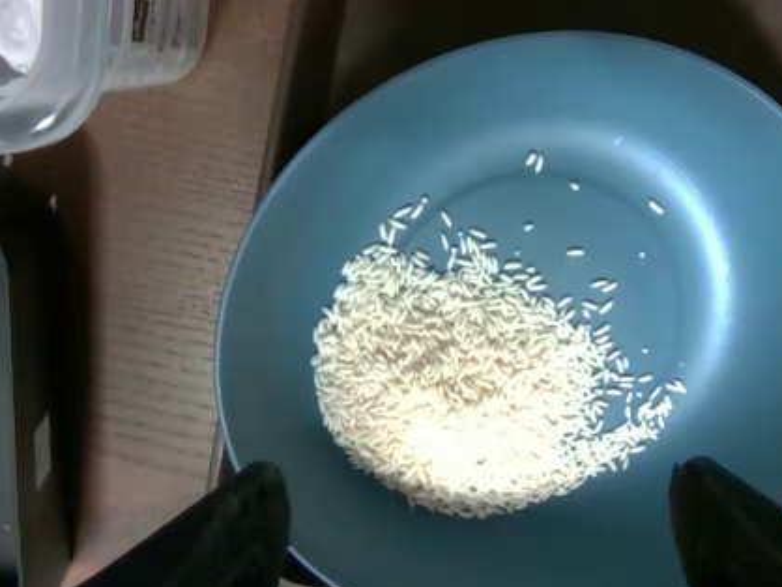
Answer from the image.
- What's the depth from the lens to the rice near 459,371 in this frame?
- Approximately 22.4 cm.
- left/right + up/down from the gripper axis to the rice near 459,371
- 0.7 cm left, then 5.8 cm down.
